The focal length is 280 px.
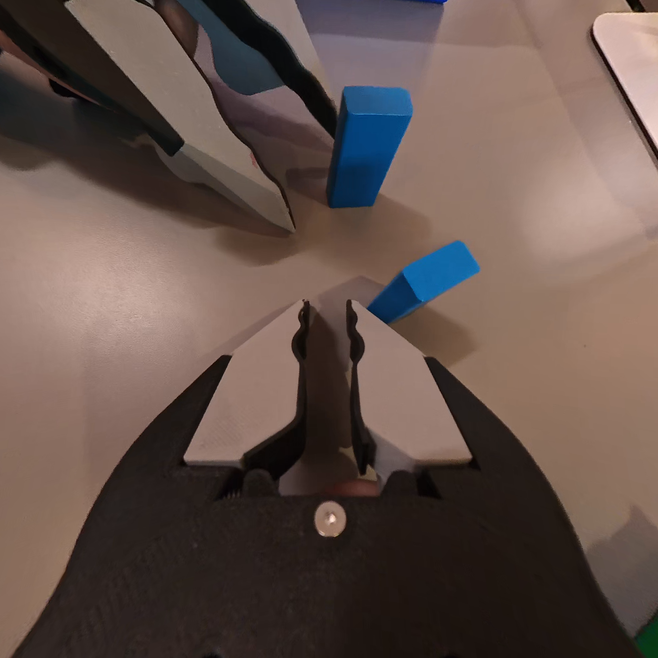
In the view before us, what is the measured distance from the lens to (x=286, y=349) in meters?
0.098

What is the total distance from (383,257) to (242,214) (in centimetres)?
8.9

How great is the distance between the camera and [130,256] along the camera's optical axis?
0.488ft

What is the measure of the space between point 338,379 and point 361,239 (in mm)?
86

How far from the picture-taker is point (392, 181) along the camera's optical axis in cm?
18.3

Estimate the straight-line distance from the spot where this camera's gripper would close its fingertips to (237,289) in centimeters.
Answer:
5.1

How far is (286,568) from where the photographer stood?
0.144ft

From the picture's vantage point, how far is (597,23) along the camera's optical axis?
245 millimetres

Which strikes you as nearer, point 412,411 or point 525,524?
point 525,524

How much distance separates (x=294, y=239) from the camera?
164mm

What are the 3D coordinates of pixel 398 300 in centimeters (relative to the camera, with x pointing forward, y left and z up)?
(11.6, -2.9, 1.2)

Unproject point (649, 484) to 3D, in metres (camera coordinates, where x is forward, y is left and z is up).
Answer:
(0.159, -0.185, -0.090)

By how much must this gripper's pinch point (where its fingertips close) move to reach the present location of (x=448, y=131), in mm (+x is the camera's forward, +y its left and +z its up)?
(47, -87, 128)

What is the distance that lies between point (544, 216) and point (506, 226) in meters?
0.033

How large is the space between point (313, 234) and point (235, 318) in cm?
6.8

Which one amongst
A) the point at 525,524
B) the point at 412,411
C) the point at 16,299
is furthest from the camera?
the point at 16,299

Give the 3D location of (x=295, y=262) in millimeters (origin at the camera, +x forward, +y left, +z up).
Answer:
(161, 20, 39)

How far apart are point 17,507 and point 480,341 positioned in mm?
239

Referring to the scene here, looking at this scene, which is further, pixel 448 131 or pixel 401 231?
pixel 448 131

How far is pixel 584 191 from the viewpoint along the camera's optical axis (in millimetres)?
203

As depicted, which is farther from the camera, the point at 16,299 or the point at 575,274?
the point at 575,274

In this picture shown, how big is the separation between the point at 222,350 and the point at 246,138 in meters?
0.136

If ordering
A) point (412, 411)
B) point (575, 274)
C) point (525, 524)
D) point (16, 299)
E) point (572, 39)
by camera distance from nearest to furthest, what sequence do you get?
point (525, 524) < point (412, 411) < point (16, 299) < point (575, 274) < point (572, 39)

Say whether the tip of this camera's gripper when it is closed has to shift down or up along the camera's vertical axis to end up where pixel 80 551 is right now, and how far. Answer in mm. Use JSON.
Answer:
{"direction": "down", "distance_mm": 54}

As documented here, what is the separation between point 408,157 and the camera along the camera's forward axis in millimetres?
189

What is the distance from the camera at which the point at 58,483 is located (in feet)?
0.400

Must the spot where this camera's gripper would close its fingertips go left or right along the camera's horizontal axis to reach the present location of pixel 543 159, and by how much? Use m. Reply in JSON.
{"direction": "right", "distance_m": 0.160}
